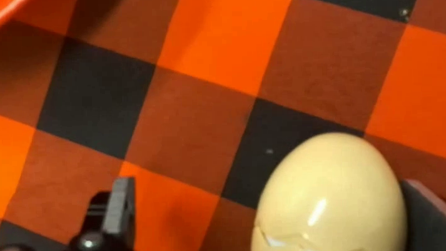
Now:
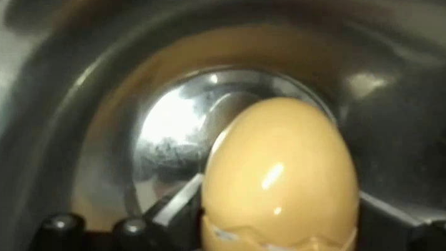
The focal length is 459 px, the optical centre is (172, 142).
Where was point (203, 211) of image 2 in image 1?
moved
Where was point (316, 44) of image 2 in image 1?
out of view
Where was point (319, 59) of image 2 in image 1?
out of view
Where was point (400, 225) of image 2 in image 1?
on the gripper
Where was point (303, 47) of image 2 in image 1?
out of view
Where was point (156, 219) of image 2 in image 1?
on the gripper
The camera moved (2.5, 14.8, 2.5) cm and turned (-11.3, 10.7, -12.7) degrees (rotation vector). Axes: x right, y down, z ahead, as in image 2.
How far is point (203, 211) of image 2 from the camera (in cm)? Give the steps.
In image 1: it moved, so can't triangulate
Depth ≈ 14.3 cm
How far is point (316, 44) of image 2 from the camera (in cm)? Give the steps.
In image 1: out of view, so can't triangulate
Depth ≈ 16.9 cm
